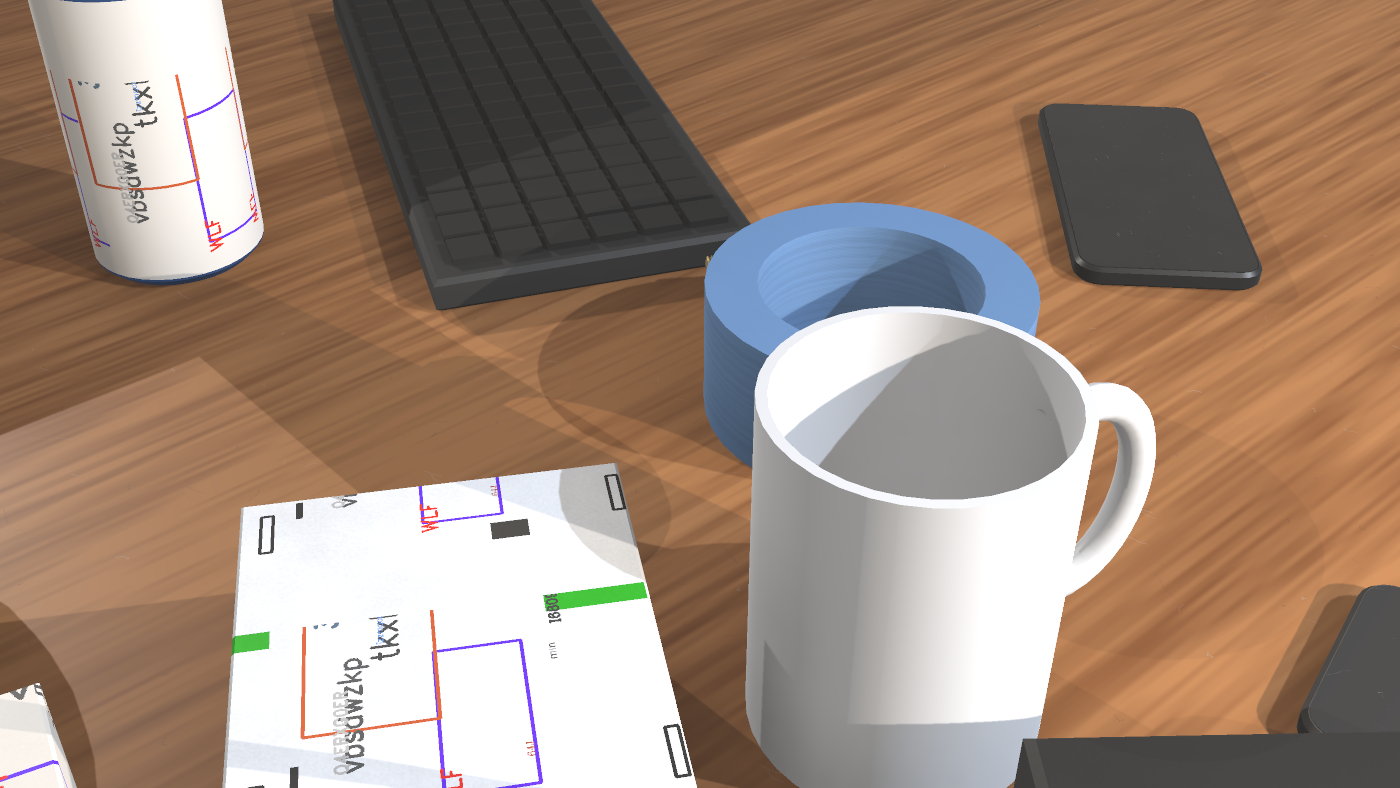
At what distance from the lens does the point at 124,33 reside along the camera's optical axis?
536 millimetres

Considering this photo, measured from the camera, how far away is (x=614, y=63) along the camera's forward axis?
2.397 feet

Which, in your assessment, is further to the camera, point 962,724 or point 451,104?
point 451,104

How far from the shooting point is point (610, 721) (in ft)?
1.088

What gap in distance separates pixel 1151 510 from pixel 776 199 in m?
0.234

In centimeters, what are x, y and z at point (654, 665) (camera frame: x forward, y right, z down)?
(34.5, -1.0, 6.1)

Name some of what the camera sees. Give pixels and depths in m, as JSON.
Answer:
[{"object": "phone", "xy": [1144, 199], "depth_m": 0.642}, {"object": "mug", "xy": [920, 586], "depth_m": 0.345}]

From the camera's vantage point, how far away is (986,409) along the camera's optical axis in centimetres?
40.3

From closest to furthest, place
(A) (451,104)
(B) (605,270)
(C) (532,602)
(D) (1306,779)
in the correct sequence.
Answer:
1. (D) (1306,779)
2. (C) (532,602)
3. (B) (605,270)
4. (A) (451,104)

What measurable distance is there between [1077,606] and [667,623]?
12.2cm

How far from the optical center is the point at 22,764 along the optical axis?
0.310m

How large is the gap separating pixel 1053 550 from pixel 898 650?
4.3 cm

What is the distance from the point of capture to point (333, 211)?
64.8cm

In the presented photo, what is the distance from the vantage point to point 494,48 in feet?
2.452

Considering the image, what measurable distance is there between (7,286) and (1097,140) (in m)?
0.463

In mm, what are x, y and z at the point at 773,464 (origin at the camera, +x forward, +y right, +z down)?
(353, 17, 16)

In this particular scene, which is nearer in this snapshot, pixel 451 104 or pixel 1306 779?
pixel 1306 779

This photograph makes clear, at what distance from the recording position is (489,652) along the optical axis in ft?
1.142
